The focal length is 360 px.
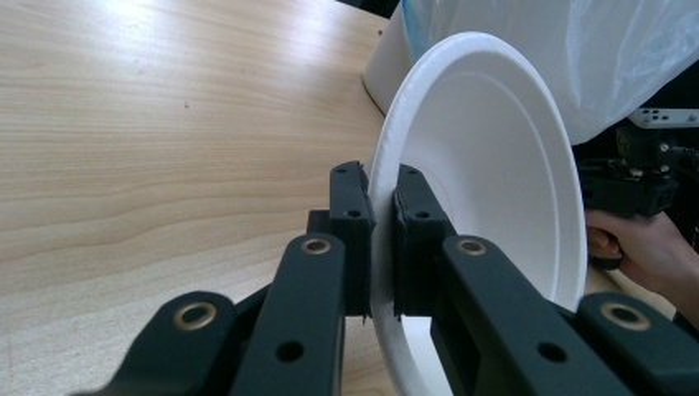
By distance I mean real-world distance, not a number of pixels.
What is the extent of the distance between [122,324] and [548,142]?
0.22 meters

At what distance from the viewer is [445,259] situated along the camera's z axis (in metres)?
0.07

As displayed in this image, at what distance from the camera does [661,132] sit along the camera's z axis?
1.051 feet

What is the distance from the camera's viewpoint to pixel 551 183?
19.5 cm

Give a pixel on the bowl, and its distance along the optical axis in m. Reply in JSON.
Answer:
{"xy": [485, 188], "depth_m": 0.201}

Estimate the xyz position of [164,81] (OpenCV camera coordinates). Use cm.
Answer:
(-13.0, -8.1, 24.8)

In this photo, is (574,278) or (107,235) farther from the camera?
(574,278)

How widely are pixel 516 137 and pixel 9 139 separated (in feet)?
0.84

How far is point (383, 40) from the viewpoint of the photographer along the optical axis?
37.3cm

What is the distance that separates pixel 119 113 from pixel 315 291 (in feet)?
0.69

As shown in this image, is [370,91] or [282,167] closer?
[282,167]

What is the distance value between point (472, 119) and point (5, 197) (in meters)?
0.22

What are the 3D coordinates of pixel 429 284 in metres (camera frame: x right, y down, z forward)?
(0.020, 0.021, 0.088)

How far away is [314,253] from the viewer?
0.07 metres

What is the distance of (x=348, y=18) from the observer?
52.9cm

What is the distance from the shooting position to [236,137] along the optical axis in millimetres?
248

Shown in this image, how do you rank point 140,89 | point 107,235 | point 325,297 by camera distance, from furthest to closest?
1. point 140,89
2. point 107,235
3. point 325,297

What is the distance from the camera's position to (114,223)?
170 millimetres
